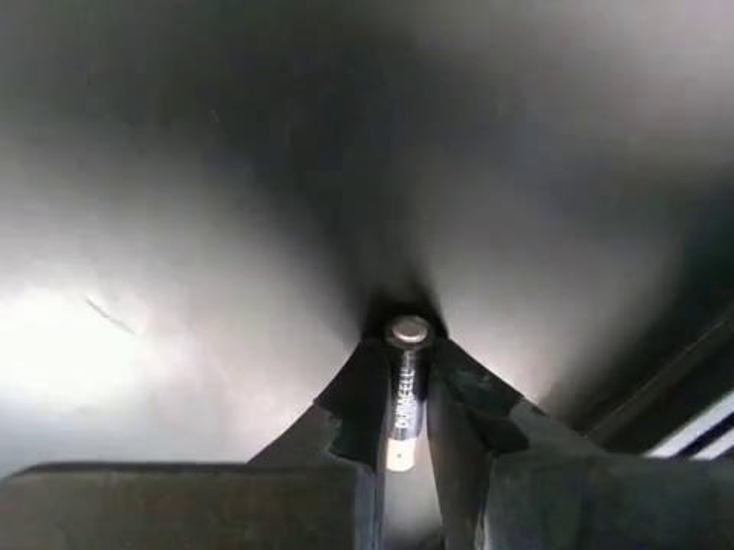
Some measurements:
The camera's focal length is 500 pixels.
[request] Is point <22, 205> set back farther from the camera than point <112, 384>? Reply YES or NO.
[reply] NO
[request] Which lies at a shorter distance from the camera: point <418, 320> or point <173, 148>? Reply in plain English.
[reply] It's point <173, 148>.
[request] is the camera less than 6 cm away from point <90, 448>
Reply YES or NO.
[reply] NO
